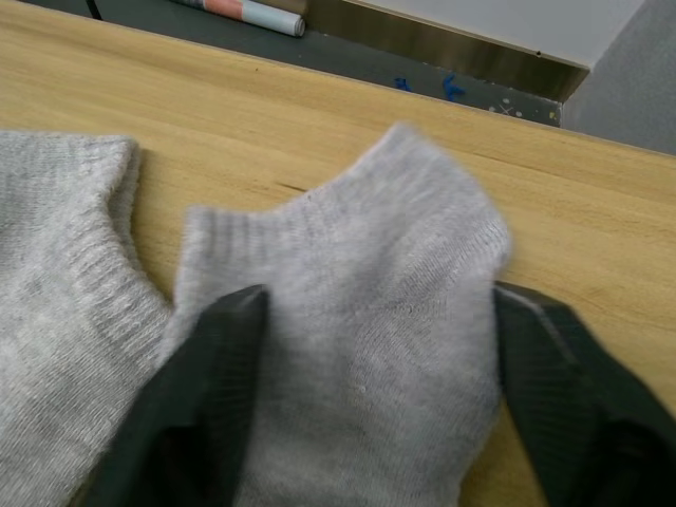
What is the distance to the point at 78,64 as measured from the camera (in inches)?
5.66

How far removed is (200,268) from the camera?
101 millimetres

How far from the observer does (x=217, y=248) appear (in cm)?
10.6

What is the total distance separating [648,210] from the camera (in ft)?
0.41

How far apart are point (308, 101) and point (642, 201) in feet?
0.36

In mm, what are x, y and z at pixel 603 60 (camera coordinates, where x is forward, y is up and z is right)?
(869, 401, 563)

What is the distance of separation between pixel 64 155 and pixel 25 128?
3.0 cm

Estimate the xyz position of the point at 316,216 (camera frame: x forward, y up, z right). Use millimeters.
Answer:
(113, 9, -6)

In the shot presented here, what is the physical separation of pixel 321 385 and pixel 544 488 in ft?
0.15

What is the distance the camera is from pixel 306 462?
0.283ft

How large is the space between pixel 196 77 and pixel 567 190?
0.13m

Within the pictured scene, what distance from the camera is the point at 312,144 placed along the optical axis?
0.13m

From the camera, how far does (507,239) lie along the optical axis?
4.30 inches

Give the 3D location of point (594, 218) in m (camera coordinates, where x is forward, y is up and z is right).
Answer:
(0.123, 0.009, 0.076)

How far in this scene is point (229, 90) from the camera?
13.9 cm

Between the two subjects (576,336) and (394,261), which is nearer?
(576,336)

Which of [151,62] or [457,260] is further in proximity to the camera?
[151,62]

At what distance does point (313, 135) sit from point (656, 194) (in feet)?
0.36

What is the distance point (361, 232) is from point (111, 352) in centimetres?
6.4

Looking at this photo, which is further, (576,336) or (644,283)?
(644,283)

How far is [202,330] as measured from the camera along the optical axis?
78 millimetres

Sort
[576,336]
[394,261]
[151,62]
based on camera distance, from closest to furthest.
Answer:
[576,336] < [394,261] < [151,62]

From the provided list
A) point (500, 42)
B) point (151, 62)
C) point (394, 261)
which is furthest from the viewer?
point (500, 42)
